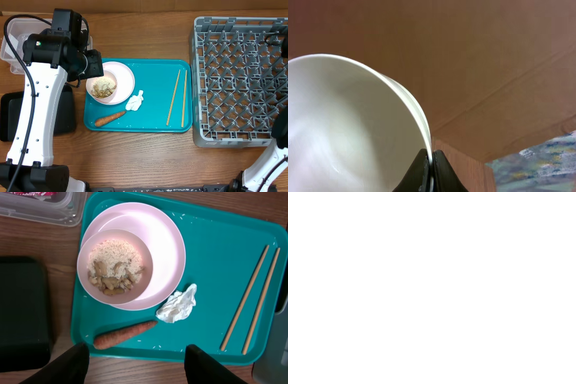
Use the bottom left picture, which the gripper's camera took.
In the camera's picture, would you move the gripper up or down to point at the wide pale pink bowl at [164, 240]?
up
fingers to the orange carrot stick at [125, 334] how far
about 23.9 cm
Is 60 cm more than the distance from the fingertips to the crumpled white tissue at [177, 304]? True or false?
true
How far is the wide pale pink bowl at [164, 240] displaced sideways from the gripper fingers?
right by 4.9 cm
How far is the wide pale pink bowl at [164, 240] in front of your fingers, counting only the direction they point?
about 25.7 cm
